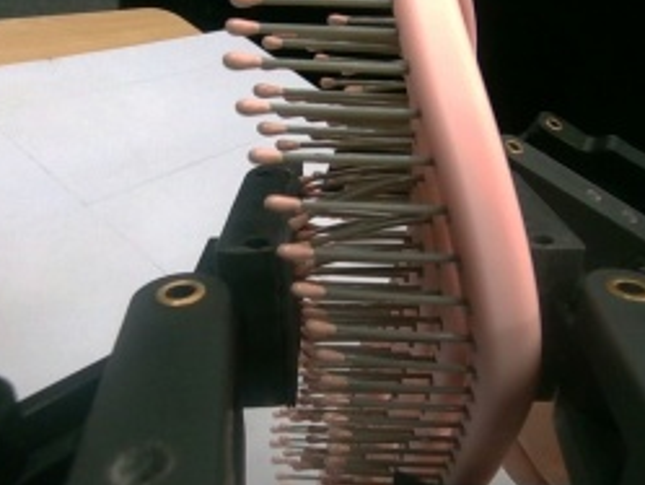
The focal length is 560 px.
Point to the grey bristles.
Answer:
(343, 208)

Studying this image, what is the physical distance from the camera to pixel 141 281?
308 mm

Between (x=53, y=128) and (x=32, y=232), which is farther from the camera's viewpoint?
(x=53, y=128)

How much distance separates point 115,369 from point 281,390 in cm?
3.1

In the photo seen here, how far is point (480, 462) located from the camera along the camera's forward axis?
85 mm

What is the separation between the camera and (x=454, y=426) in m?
0.086

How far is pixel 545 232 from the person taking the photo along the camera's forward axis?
86mm

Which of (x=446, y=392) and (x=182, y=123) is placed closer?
(x=446, y=392)

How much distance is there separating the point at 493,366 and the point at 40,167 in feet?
1.115

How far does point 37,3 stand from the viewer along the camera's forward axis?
6.409ft

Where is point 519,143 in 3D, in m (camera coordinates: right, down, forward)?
(0.052, -0.026, 0.147)

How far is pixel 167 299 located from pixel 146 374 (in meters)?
0.015

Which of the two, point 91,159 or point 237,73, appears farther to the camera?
point 237,73

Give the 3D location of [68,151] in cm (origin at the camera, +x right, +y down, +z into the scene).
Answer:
(-16.2, -5.8, 36.6)

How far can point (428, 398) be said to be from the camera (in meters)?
0.087

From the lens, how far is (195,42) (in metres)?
0.532

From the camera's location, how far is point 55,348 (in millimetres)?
263
